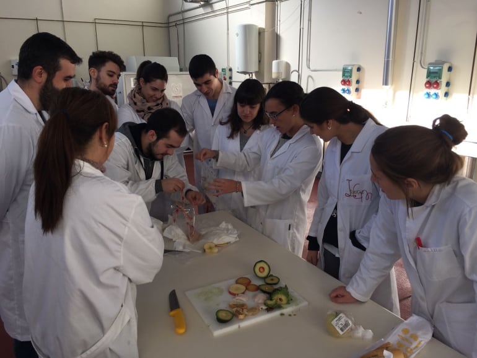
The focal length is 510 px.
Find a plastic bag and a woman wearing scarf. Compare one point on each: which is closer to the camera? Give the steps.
Plastic bag: pixel (345, 326), depth ~ 166.3 cm
Woman wearing scarf: pixel (148, 100), depth ~ 303.3 cm
Comparison: 166.3 < 303.3
Closer to the camera: plastic bag
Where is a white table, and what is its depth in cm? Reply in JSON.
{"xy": [261, 333], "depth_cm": 168.9}
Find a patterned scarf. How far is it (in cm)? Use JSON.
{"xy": [144, 104], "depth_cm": 302.6}
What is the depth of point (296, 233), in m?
2.553
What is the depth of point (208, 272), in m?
2.016
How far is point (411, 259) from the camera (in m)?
1.780
